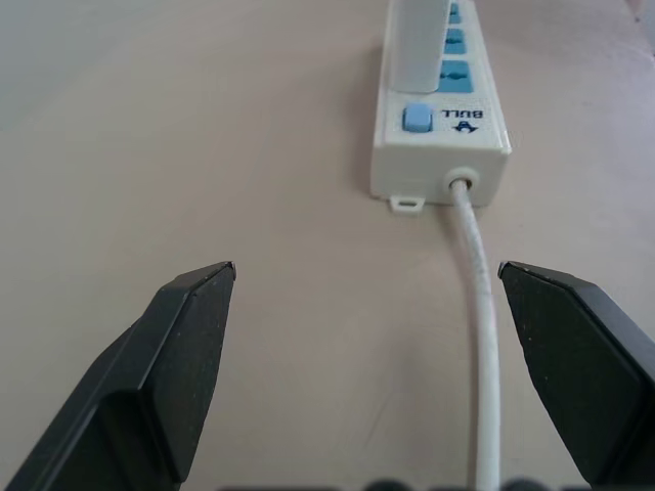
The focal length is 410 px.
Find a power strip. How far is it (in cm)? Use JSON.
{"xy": [440, 137], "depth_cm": 17.2}
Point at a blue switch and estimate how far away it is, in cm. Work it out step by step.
Location: (417, 115)
Edges: (403, 117), (431, 117)
Size in pixels = 431 − 403 = 28 px
Physical size ≈ 1.2 cm
Distance = focal length × physical size / size in pixels = 410 × 1.2 / 28 = 17.6 cm
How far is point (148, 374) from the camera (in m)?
0.06
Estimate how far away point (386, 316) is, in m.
0.16
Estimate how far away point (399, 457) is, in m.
0.13
